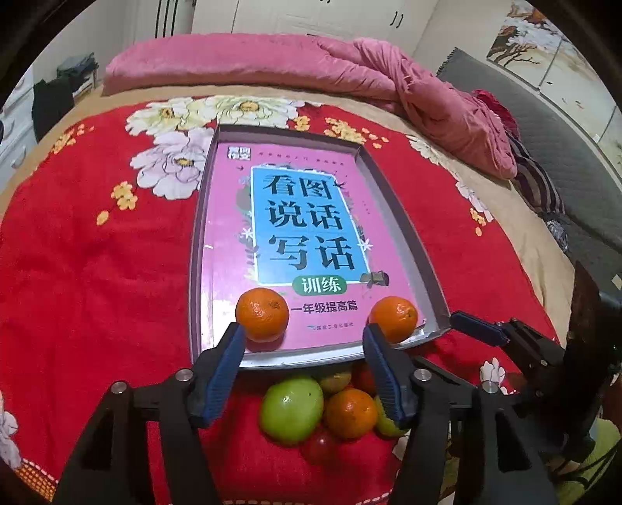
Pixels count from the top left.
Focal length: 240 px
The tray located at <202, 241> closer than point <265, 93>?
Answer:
yes
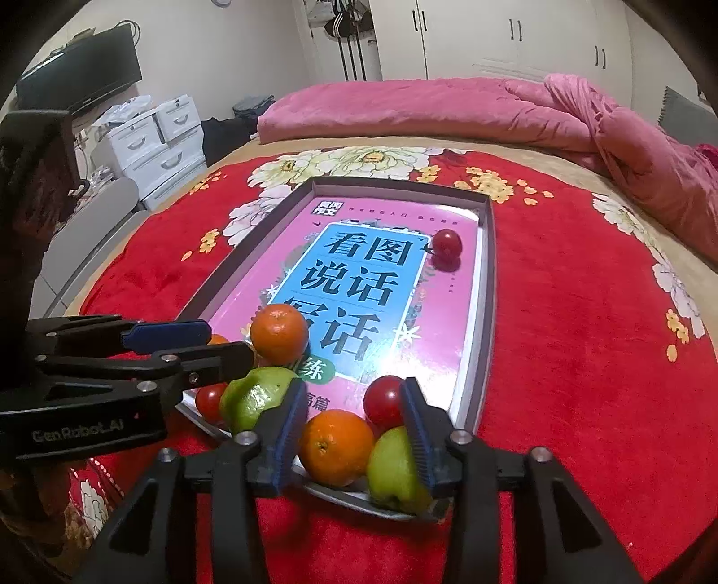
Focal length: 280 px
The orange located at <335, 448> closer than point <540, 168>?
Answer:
yes
